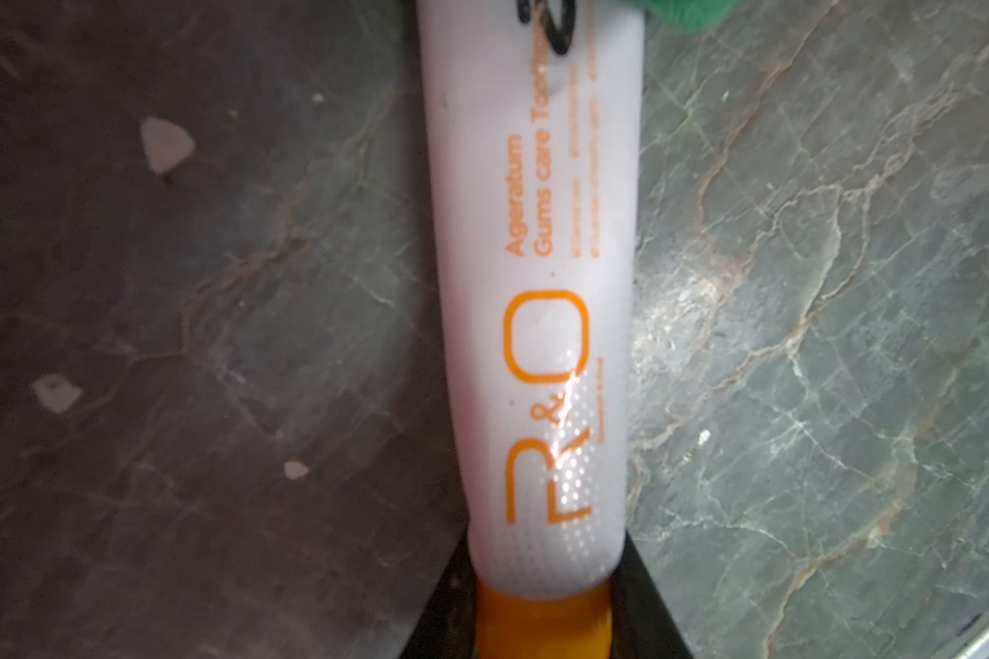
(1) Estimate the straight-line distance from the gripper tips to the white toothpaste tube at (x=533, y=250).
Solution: Around 6.6 cm.
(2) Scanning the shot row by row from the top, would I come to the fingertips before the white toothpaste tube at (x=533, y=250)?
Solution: No.
